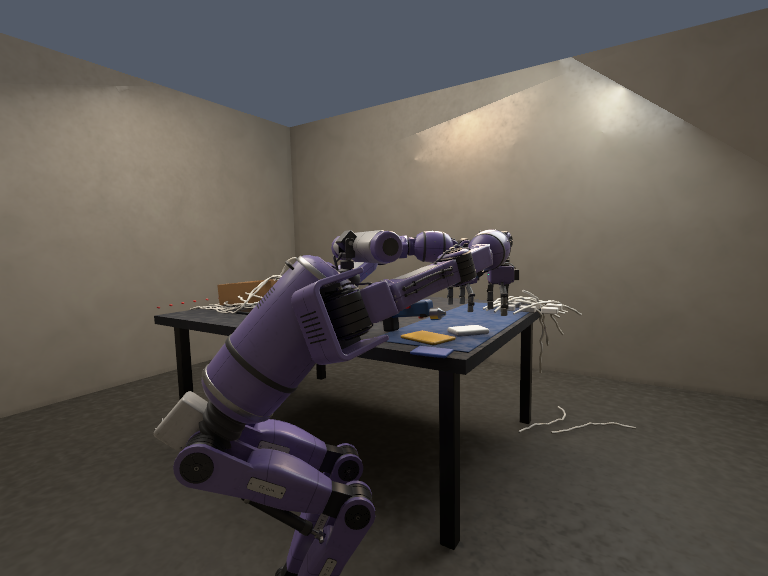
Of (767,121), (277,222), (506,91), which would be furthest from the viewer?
(277,222)

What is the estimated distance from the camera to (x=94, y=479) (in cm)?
196.8

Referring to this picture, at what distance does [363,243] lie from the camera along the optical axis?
3.308 ft

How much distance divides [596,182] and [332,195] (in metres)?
2.72

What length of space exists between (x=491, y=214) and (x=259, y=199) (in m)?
2.58

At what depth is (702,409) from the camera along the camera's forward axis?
263.3 centimetres

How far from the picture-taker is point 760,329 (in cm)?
272.4

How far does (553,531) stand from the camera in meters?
1.55

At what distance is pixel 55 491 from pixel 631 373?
377.2 cm

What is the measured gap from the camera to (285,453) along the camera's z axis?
1.05 metres

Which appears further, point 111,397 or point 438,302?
point 111,397

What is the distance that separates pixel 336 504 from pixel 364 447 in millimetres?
1248

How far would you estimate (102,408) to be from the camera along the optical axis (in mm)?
2861

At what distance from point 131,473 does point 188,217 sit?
249.3cm

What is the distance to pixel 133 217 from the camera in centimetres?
339.6

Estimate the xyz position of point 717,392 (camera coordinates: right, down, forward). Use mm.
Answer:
(2429, 761, 2884)

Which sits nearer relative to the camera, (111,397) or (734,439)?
(734,439)

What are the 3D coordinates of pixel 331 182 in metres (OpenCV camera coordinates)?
(-0.609, -1.225, 4.596)

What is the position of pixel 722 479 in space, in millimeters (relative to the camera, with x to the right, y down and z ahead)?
(1591, 900, 1861)

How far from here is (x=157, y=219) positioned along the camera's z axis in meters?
3.57

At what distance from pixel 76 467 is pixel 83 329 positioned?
142.2 centimetres

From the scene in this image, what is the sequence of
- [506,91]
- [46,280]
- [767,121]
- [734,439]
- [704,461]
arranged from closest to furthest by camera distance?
[704,461] → [734,439] → [767,121] → [46,280] → [506,91]
